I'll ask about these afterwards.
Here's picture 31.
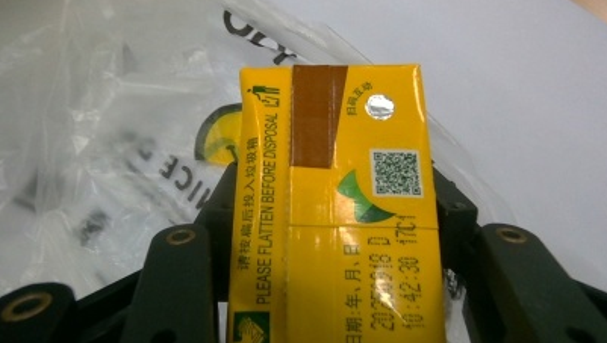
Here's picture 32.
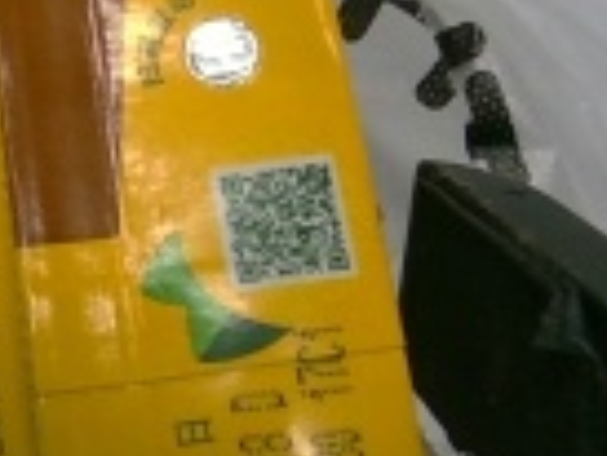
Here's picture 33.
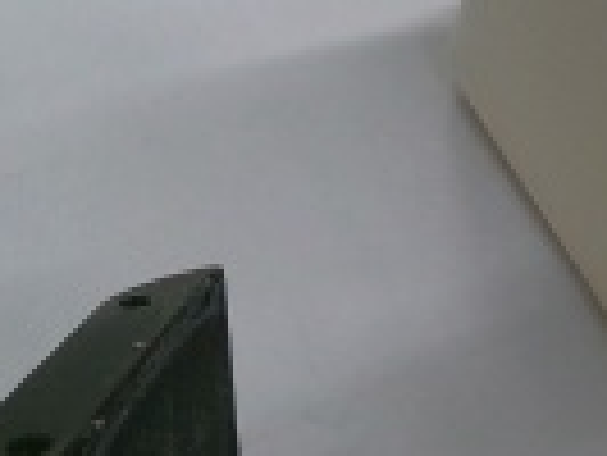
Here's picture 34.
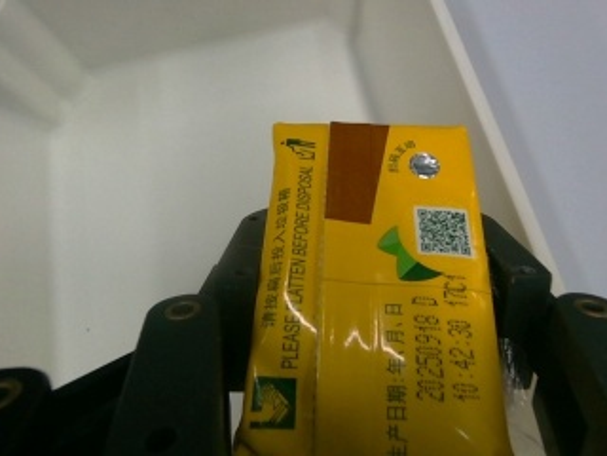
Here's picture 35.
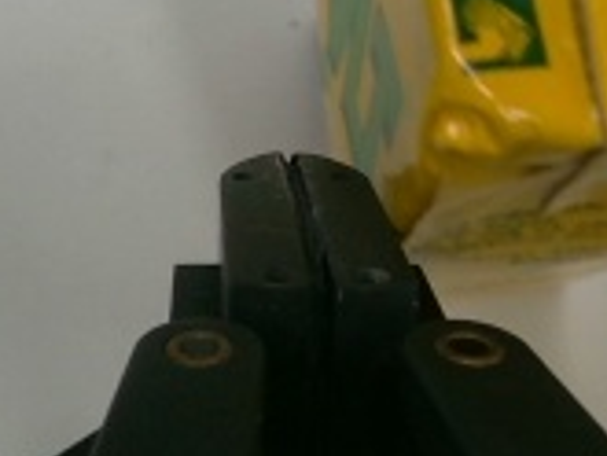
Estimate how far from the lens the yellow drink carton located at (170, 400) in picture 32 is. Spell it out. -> Seven centimetres.
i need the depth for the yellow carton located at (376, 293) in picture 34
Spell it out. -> Seven centimetres.
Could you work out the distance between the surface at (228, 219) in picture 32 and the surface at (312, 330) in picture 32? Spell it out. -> One centimetre.
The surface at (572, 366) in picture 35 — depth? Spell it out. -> Sixteen centimetres.
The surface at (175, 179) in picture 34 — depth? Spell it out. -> Twenty-two centimetres.
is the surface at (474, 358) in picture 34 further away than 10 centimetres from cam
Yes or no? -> No.
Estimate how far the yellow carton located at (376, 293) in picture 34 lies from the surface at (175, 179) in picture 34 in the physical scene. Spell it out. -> Seventeen centimetres.
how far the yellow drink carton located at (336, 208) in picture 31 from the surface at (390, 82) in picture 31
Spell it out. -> Three centimetres.
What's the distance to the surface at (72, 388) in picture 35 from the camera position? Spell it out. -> Sixteen centimetres.
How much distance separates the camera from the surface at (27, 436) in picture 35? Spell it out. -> Fifteen centimetres.
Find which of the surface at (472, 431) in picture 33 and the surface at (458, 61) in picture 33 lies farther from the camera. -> The surface at (458, 61) in picture 33.
